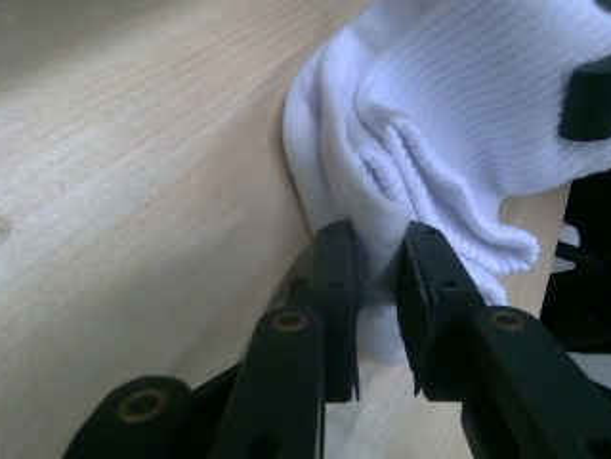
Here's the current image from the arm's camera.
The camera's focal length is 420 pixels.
what depth is the surface at x=31, y=37 at
Report lengths in centimeters.
Answer: The surface at x=31, y=37 sits about 9.1 centimetres away.
what depth is the surface at x=42, y=218 at
Report lengths in centimeters.
Answer: The surface at x=42, y=218 sits about 8.4 centimetres away.
what depth is the surface at x=176, y=190 at
Report lengths in centimeters.
Answer: The surface at x=176, y=190 sits about 10.0 centimetres away.
what depth is the surface at x=527, y=291 at
Report lengths in centimeters.
Answer: The surface at x=527, y=291 sits about 17.3 centimetres away.
what depth is the surface at x=50, y=312 at
Report lengths in centimeters.
Answer: The surface at x=50, y=312 sits about 8.0 centimetres away.
